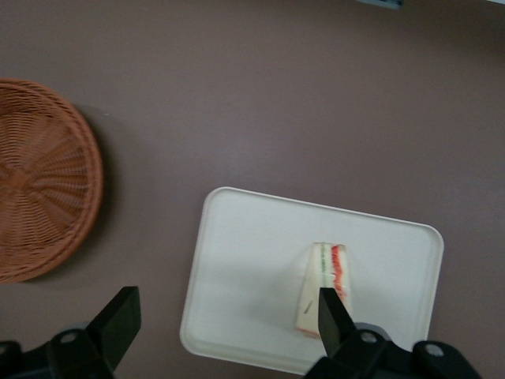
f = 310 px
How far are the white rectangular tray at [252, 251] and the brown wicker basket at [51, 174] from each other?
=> 33.5 cm
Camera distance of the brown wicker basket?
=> 47.2 cm
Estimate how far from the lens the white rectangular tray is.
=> 48.3 cm
